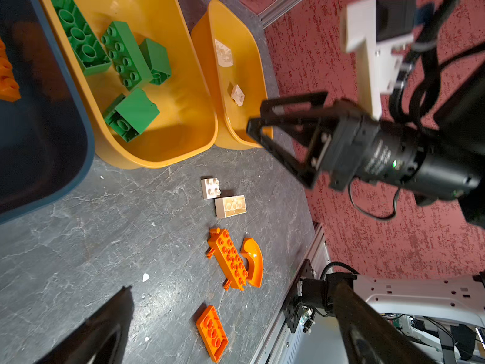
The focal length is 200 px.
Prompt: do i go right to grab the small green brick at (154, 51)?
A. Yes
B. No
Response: B

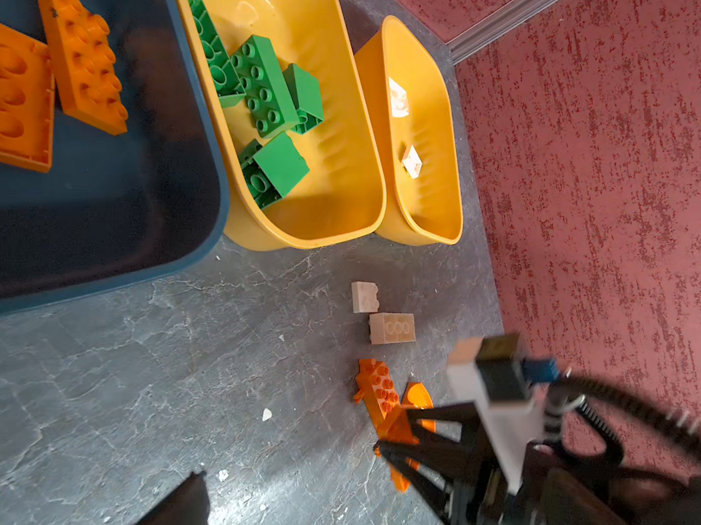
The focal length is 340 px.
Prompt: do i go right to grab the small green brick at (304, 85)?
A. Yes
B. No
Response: B

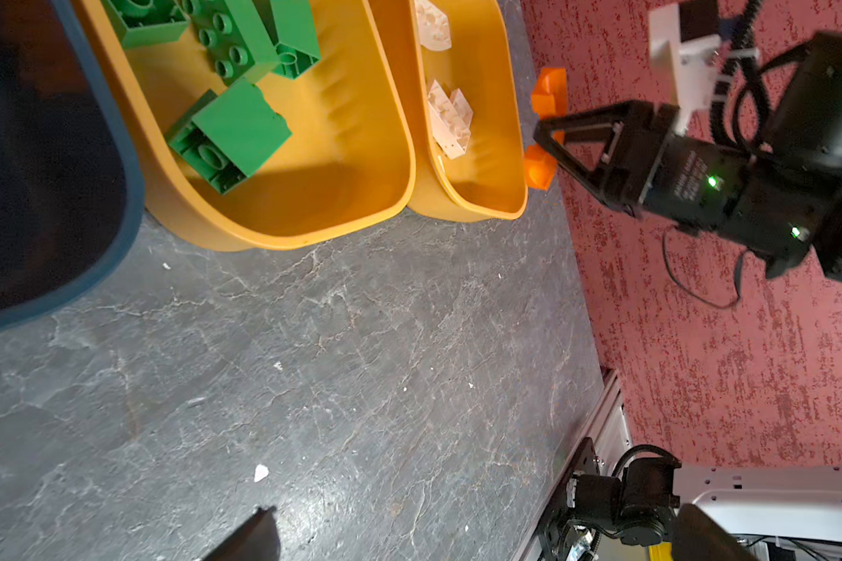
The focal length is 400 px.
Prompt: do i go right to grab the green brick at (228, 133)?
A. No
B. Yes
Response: A

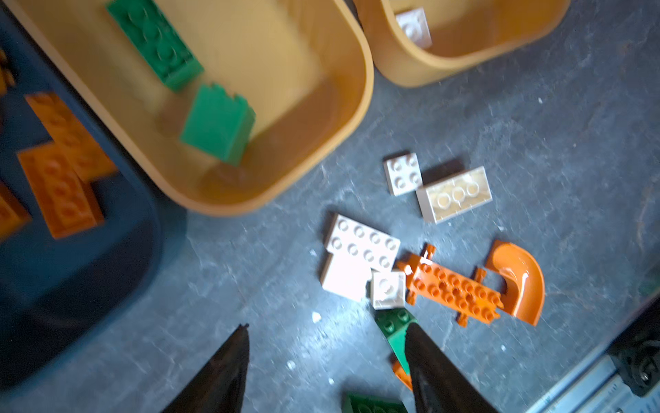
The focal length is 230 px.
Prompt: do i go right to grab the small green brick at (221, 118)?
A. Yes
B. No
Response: B

